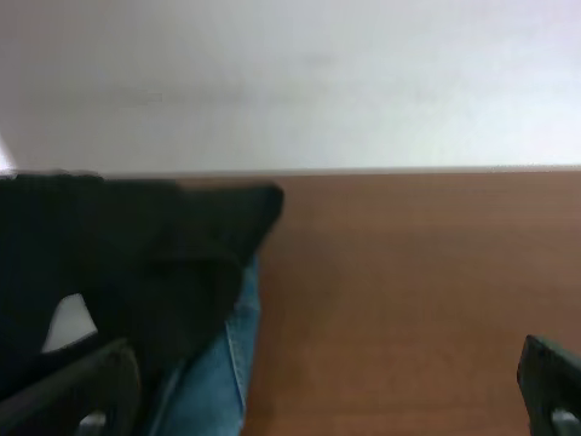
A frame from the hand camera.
How far must you still advance to be level with the black fabric near (143, 246)? (Unit: m) No need to be exact. Answer: about 0.15 metres
For alignment with the black fabric near (143, 246), is a rightward move of the end effector required? Answer: nope
